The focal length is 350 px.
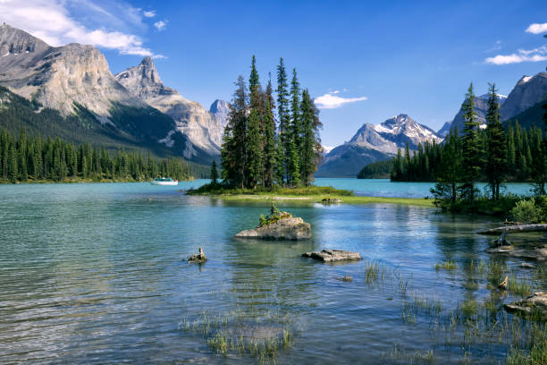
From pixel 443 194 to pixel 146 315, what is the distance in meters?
52.5

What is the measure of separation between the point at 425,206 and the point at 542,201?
23359mm

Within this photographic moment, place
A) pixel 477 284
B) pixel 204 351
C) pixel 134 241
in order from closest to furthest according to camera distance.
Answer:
1. pixel 204 351
2. pixel 477 284
3. pixel 134 241

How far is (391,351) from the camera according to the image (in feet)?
28.8

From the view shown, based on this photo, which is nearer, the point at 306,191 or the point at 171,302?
the point at 171,302

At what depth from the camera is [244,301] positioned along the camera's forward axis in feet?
42.0

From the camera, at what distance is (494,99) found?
52812mm

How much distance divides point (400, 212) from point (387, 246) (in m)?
26.0

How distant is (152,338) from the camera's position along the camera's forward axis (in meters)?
9.55

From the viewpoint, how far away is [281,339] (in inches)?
372

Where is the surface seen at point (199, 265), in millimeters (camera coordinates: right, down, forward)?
(-3931, 4407, 18703)

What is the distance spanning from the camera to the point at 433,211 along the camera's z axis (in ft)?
166

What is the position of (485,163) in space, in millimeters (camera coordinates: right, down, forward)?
(30875, -2795, 51031)

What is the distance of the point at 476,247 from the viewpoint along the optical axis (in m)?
24.1

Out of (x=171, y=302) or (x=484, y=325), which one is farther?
(x=171, y=302)

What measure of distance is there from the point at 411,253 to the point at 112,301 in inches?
693

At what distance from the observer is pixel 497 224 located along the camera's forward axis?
3625cm

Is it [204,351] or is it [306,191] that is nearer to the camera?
[204,351]

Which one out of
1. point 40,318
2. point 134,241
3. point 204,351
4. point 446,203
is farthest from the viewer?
point 446,203

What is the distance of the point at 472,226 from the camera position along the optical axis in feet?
115

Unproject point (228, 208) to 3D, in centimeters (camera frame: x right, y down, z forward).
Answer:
(-689, 403, 5356)

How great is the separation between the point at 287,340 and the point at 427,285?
329 inches

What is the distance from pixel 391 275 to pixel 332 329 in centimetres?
779
